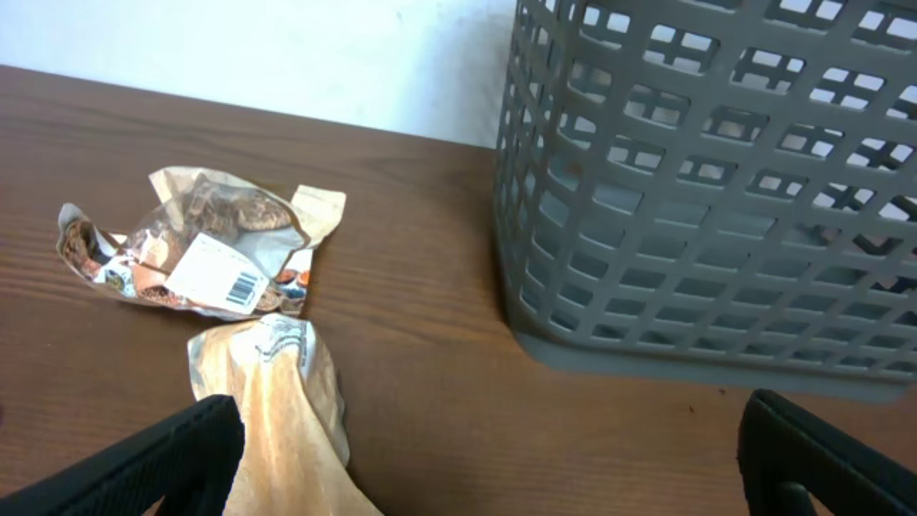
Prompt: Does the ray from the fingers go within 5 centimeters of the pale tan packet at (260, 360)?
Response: no

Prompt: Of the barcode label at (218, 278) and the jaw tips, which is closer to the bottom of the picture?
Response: the jaw tips

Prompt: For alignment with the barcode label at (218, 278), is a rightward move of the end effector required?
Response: no

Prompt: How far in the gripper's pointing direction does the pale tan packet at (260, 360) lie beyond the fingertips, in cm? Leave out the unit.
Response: 10.4

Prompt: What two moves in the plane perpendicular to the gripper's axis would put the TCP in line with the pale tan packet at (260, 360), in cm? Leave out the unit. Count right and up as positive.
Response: [-9.4, -6.7]

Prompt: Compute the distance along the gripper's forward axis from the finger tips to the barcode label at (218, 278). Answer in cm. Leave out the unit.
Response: 17.0

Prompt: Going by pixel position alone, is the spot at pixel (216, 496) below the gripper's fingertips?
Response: yes

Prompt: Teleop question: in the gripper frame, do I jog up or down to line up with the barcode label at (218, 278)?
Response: down

